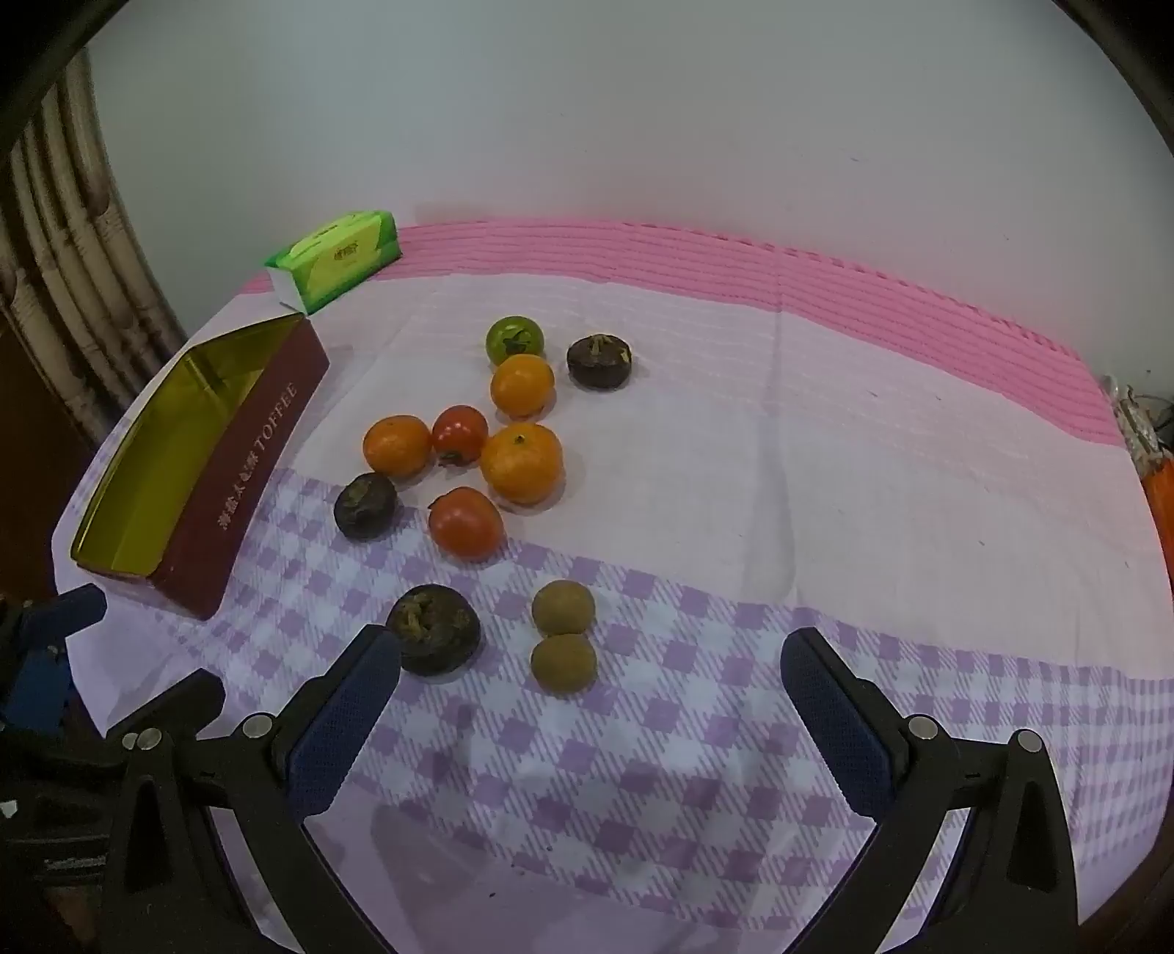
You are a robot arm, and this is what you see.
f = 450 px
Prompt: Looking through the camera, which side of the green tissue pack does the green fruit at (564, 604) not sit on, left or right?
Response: left

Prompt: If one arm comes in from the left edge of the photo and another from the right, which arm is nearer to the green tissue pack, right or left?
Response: left

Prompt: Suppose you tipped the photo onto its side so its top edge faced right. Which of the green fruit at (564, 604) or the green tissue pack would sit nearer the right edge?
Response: the green tissue pack

